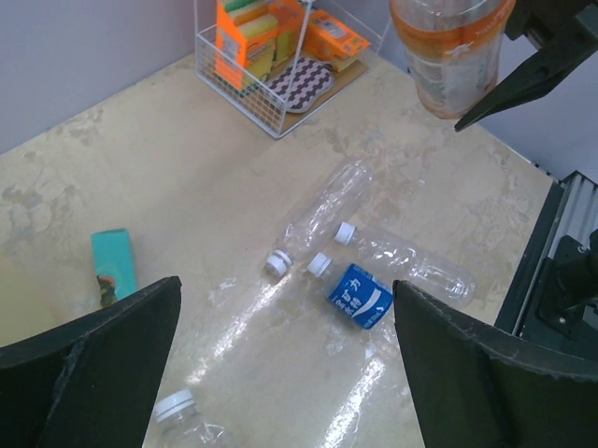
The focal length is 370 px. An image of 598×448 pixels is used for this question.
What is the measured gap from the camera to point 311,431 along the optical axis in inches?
16.95

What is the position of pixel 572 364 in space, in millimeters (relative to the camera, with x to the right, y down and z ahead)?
(50, 26, 68)

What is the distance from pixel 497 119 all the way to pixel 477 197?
23.4 centimetres

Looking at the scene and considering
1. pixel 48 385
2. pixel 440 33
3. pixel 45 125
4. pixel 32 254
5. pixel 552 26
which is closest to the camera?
pixel 48 385

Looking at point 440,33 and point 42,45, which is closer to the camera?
point 440,33

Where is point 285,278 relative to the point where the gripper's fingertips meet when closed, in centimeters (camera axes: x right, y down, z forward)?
(-1.9, 4.8, 36.6)

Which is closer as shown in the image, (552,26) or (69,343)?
(69,343)

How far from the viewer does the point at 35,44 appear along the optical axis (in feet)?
1.481

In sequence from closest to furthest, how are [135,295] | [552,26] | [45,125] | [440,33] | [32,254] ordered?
1. [135,295]
2. [440,33]
3. [552,26]
4. [32,254]
5. [45,125]

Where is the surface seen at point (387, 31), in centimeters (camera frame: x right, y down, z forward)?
(18.8, -44.6, 82.3)

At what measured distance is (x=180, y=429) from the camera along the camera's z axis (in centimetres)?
39.7

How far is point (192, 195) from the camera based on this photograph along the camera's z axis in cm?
54.0

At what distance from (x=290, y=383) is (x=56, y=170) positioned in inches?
17.08

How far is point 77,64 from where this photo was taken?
0.510 meters

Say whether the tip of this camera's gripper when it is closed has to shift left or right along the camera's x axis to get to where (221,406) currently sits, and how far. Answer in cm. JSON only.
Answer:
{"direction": "left", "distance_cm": 8.8}

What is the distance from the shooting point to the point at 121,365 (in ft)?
0.328

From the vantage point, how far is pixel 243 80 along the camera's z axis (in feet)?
1.966

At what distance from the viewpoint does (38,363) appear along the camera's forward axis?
0.227 feet

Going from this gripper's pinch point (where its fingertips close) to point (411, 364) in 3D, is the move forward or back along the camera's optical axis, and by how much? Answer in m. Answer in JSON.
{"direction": "back", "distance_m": 0.027}

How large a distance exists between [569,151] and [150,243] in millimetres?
832

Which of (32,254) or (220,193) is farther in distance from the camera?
(220,193)

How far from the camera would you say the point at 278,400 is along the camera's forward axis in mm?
438

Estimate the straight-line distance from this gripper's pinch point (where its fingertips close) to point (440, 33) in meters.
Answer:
0.155

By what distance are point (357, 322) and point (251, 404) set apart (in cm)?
16.5

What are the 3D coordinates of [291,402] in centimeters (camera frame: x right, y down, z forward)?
(-1.6, 21.4, 44.0)

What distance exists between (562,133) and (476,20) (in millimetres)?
724

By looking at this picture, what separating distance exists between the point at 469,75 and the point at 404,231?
0.380 meters
